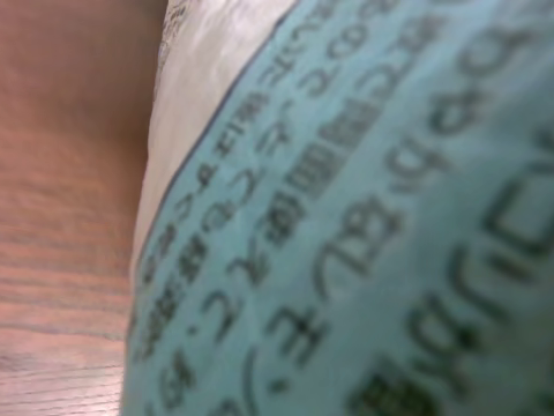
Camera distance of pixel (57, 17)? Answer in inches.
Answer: 8.7 in
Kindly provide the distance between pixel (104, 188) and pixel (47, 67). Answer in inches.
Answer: 3.1 in
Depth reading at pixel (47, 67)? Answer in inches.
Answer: 8.5 in
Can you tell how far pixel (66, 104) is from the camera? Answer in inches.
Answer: 8.6 in
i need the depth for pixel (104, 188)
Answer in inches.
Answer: 8.8 in
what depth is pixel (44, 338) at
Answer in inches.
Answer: 8.0 in
